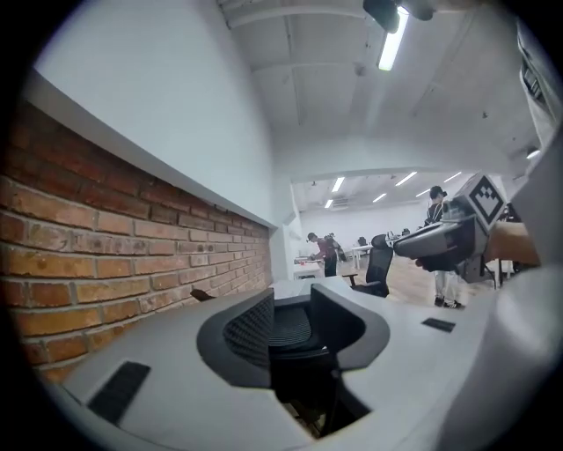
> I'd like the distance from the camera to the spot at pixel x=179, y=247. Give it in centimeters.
The camera is 42.2 centimeters from the spot at pixel x=179, y=247.
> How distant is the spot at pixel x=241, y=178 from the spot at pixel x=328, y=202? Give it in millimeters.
About 4322 millimeters.
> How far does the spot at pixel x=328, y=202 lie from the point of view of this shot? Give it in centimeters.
Close to 467.6 centimeters.
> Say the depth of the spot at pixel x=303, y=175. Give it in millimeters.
Estimated at 1750 millimeters.
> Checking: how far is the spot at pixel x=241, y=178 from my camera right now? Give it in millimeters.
Approximately 758 millimeters.
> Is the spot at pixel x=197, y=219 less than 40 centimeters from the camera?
No
